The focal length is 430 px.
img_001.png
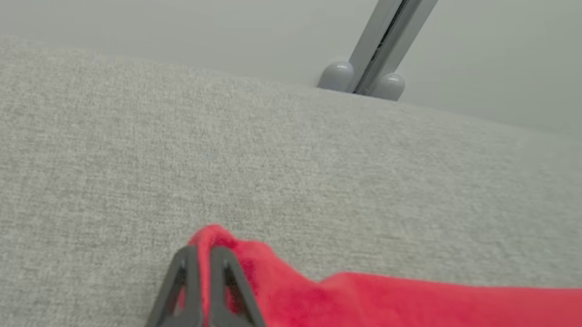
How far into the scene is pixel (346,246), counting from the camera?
155 mm

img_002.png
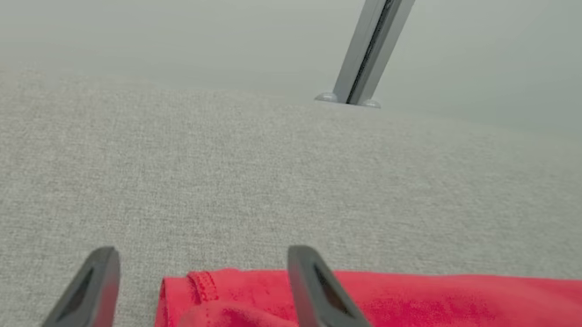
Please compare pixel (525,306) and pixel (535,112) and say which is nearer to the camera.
pixel (525,306)

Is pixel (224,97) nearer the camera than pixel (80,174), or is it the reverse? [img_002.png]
pixel (80,174)

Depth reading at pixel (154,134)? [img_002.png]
268 mm

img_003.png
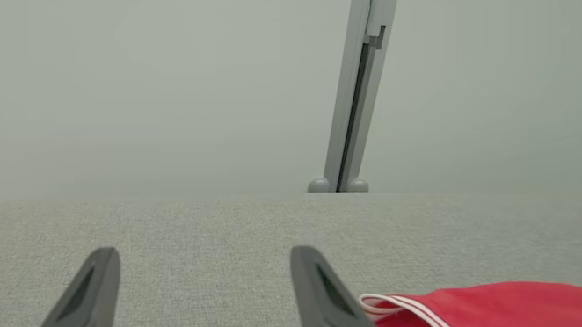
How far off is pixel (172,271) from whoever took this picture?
317 mm

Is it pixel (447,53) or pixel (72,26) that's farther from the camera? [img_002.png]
pixel (447,53)

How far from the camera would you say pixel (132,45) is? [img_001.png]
525 mm

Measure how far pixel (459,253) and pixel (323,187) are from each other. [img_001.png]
57 mm

